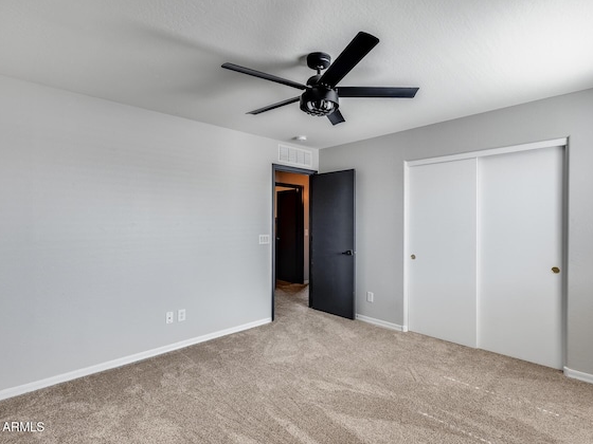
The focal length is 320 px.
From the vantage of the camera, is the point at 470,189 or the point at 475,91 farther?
the point at 470,189

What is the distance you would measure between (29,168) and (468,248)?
160 inches

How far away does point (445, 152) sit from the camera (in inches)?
135

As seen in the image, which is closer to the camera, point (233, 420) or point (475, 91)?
point (233, 420)

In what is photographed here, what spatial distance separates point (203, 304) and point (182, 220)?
0.97 m

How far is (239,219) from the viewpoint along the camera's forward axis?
3889 millimetres

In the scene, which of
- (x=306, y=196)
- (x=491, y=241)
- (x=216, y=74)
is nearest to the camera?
(x=216, y=74)

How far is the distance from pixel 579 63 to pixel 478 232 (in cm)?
164

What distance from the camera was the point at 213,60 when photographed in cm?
220

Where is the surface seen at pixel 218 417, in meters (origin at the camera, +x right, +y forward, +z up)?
(-0.52, 2.16, -1.32)

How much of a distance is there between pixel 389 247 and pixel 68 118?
3514mm

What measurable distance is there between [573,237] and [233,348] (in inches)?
130

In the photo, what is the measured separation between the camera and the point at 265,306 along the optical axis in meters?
4.12

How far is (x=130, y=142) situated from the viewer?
10.1ft

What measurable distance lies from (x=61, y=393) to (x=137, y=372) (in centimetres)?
52

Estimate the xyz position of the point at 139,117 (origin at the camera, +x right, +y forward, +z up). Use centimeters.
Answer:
(-152, 313, 101)

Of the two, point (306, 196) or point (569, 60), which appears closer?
point (569, 60)

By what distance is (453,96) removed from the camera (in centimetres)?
273

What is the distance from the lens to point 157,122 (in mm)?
3244

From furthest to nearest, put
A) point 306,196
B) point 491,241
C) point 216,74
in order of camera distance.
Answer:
point 306,196 → point 491,241 → point 216,74

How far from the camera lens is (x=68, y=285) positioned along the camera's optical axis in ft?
8.95

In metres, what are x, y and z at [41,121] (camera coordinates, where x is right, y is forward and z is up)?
(-2.05, 2.63, 0.82)

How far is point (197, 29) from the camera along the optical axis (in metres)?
1.84
